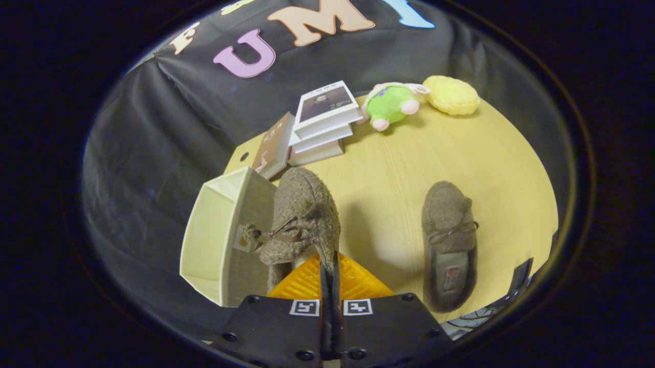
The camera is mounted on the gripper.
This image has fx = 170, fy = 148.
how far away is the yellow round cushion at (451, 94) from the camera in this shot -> 280 millimetres.
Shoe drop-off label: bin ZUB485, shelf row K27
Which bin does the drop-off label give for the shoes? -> The label gives bin ZUB485.
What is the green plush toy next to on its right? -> It is next to a soft-looking yellow object.
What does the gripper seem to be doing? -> It seems to be moving a brown shoe into or out of the cream box.
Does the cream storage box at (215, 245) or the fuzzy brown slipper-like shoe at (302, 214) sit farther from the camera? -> The cream storage box.
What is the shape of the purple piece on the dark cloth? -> The letter U
